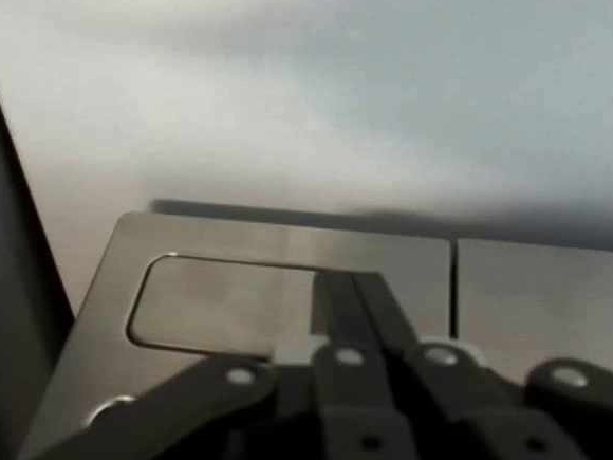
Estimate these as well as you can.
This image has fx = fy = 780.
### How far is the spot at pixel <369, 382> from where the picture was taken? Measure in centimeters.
12.2 cm

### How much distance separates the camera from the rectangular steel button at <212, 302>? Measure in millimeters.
203 mm

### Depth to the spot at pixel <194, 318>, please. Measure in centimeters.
19.9 cm

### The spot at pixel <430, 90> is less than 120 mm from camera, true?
No

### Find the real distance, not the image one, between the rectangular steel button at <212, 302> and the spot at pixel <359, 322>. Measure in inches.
2.6 in

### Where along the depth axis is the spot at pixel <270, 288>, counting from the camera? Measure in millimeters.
208 mm

